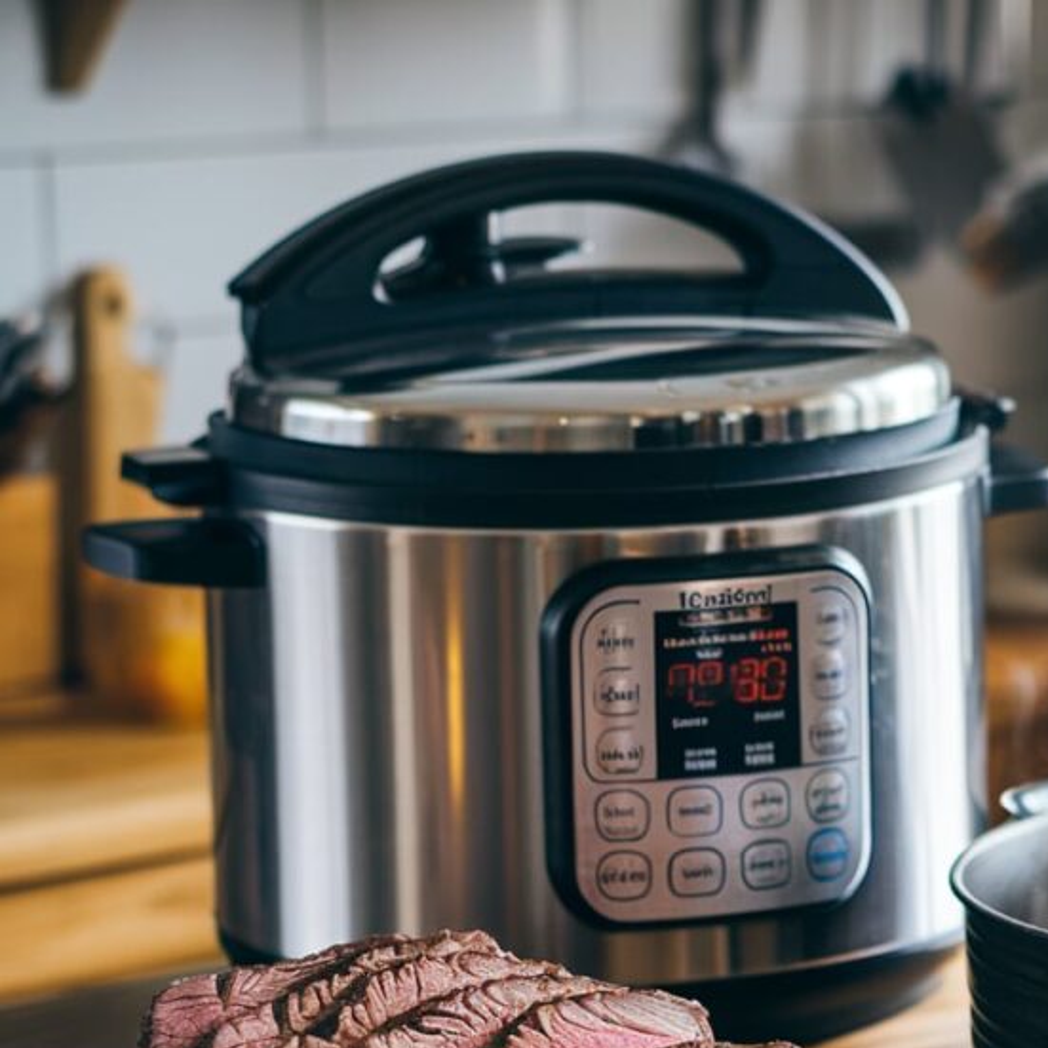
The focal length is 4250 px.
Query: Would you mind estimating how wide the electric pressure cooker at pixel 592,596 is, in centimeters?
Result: 30.6 cm.
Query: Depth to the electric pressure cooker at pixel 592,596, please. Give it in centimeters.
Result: 132.8 cm.
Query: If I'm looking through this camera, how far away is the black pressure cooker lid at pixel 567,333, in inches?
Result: 56.2 in.
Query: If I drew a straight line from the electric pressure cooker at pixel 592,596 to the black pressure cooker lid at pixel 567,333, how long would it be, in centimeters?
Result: 13.6 cm.
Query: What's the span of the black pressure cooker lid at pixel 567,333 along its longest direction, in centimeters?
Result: 22.9 cm.
